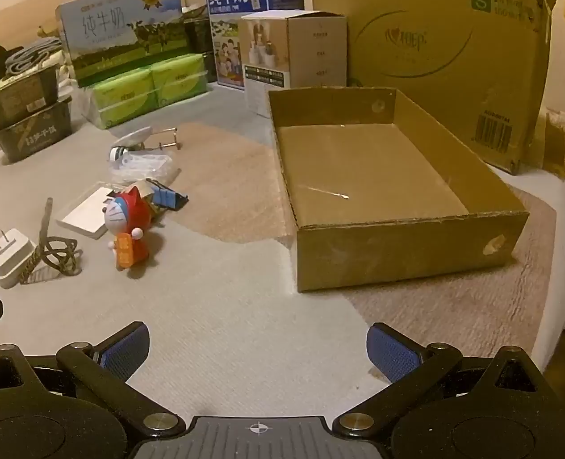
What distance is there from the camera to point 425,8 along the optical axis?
1.224ft

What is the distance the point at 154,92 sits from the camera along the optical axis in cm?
63.1

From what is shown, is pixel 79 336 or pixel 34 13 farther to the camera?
pixel 34 13

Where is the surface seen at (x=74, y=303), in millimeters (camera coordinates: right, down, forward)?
(-190, 66, 258)

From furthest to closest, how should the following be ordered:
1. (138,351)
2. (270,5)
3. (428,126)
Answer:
(270,5) → (428,126) → (138,351)

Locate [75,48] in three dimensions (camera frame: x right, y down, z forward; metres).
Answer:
(-0.413, -0.380, 0.516)

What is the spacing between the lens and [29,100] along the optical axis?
0.511 meters

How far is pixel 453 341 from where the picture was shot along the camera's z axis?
219 mm

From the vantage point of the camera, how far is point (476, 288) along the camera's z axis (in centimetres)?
25.7

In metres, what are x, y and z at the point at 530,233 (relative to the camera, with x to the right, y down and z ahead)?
(0.286, 0.001, 0.306)

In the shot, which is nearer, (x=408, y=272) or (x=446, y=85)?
(x=408, y=272)

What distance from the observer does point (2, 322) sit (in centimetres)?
23.5

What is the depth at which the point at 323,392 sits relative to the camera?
199 mm

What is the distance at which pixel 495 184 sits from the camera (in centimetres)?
28.3

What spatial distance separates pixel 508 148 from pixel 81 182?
2.063ft

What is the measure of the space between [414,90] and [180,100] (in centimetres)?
48.9

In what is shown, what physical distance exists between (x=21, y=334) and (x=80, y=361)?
250mm

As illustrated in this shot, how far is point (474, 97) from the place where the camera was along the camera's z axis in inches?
15.66

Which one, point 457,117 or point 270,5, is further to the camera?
point 270,5

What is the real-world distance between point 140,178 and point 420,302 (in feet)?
1.141

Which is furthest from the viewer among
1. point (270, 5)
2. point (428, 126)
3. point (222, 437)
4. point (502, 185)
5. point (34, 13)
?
point (34, 13)

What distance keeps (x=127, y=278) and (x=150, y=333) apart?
0.071m

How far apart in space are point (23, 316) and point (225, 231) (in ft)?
0.736
